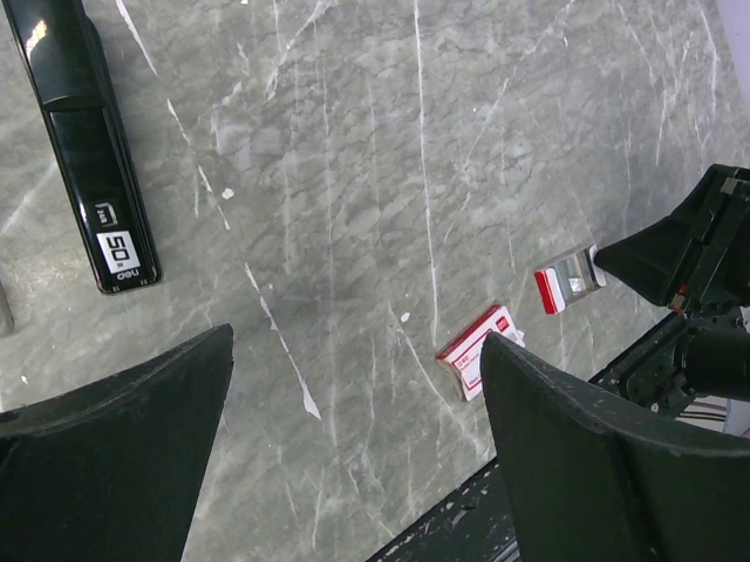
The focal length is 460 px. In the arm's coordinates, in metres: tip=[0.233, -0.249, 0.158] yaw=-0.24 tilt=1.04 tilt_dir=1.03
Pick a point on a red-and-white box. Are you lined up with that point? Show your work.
Red-and-white box: at (457, 357)
Where the gripper would land if lowered vertically: (256, 330)
Error right in the image ≈ 0.140 m
Error up in the image ≈ -0.018 m
Image right, in the arm's axes = (cos(yaw), sin(yaw)) = (cos(-0.24), sin(-0.24)) = (0.971, -0.238)
Image up, in the arm's axes = (-sin(yaw), cos(yaw)) = (0.238, 0.971)
Move = error right × image right + error up × image up = 0.140 × (0.971, -0.238) + (-0.018) × (0.238, 0.971) = (0.132, -0.051) m
Goal = tip + move = (0.233, -0.249) + (0.132, -0.051) = (0.365, -0.300) m
Length of the move = √(0.132² + (-0.051)²) = 0.142 m
Lined up (within 0.02 m)? 0.142 ≥ 0.02, so no
